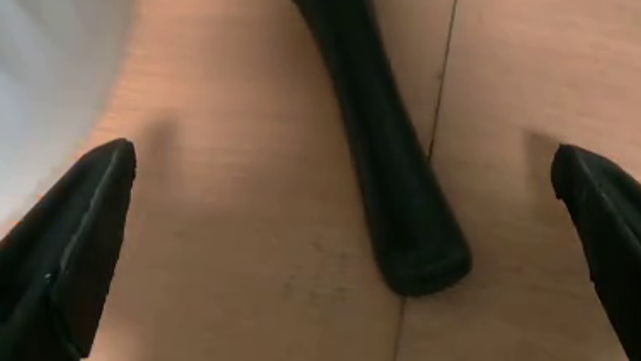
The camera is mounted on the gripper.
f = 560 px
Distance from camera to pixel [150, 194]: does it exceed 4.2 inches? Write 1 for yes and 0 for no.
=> 1
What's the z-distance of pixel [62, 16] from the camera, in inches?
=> 5.4 inches
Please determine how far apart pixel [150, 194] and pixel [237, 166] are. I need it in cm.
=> 2.8 centimeters
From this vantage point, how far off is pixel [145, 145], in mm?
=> 169 millimeters
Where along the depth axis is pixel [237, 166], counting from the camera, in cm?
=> 16.6 centimeters
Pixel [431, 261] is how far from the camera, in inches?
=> 5.8 inches
